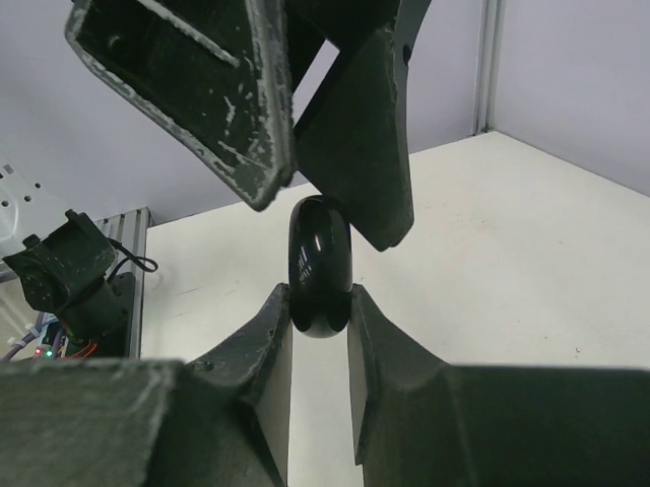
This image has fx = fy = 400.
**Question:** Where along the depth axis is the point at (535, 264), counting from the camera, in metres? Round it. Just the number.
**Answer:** 0.47

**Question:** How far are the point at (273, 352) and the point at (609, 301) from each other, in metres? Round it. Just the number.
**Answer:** 0.45

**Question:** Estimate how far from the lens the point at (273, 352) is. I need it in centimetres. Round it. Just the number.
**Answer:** 9

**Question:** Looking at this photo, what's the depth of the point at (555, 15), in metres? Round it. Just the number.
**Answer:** 0.63

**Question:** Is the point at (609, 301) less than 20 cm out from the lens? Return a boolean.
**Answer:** false

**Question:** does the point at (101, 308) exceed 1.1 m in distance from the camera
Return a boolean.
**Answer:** false

